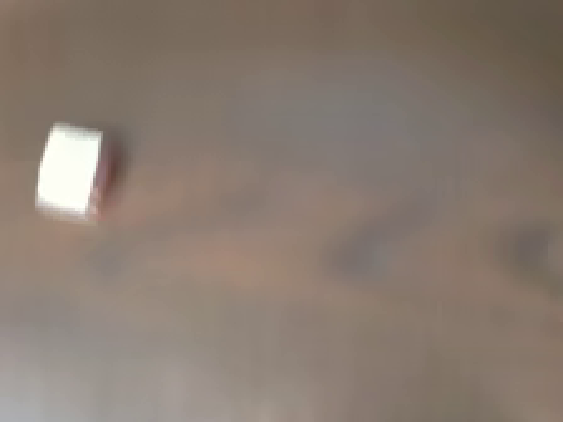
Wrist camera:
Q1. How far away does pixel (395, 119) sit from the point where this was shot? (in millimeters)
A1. 474 mm

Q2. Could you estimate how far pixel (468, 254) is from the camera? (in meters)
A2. 0.452 m

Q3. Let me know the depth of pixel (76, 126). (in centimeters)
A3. 48.4 cm

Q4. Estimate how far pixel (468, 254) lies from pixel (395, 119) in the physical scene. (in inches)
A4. 3.4 in

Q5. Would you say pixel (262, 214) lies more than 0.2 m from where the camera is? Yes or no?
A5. yes

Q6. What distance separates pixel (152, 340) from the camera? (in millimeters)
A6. 451 mm

